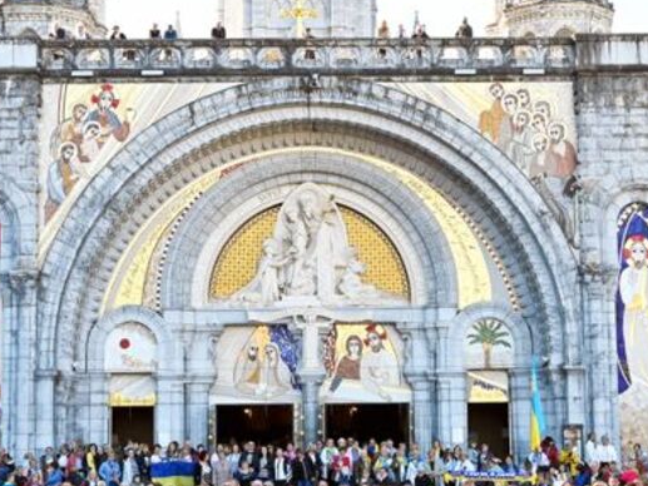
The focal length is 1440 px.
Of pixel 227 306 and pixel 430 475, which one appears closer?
pixel 430 475

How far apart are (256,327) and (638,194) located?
857 centimetres

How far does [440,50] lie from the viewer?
30.5 meters

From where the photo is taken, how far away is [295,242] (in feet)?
103

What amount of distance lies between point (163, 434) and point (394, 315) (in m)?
5.54

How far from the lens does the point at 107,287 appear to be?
3075 centimetres

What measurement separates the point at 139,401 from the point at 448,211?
7811mm

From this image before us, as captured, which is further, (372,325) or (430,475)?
(372,325)

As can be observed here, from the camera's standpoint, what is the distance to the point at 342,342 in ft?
102

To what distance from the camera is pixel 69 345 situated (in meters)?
30.0

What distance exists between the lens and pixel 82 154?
1179 inches

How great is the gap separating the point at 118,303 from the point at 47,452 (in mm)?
3860

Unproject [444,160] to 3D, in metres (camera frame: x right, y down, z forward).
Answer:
(2.53, -1.73, 30.39)

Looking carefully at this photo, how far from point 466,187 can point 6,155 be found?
31.7 feet

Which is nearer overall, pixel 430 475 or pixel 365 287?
pixel 430 475

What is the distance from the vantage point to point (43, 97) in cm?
3000

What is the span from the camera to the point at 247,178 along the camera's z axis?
103ft

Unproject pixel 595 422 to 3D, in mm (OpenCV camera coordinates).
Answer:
(5568, 3683, 29514)

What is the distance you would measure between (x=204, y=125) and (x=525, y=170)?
678cm

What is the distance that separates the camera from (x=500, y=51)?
30.7 metres

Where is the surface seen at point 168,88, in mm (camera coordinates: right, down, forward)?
(-3252, -3237, 30178)
